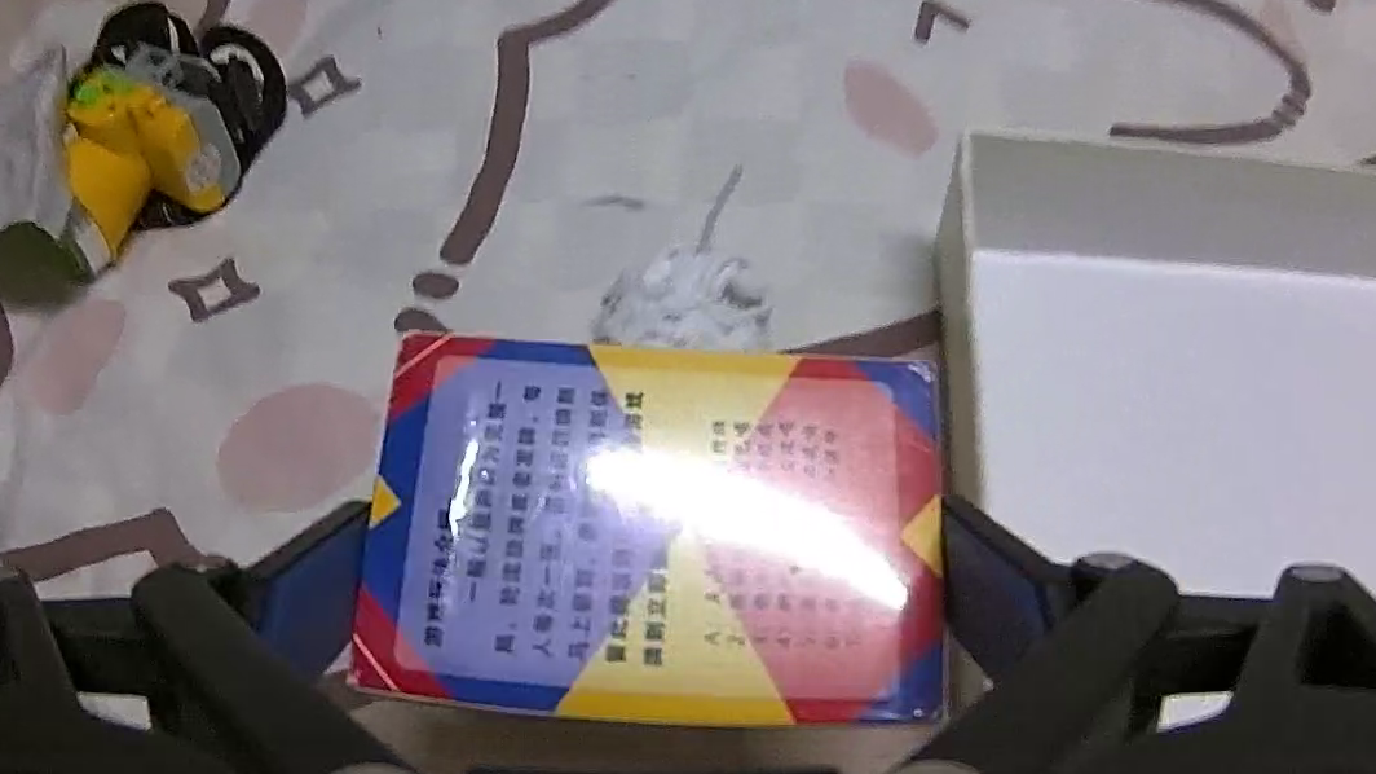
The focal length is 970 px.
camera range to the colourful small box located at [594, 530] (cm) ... 12.7
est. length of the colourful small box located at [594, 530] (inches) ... 3.1
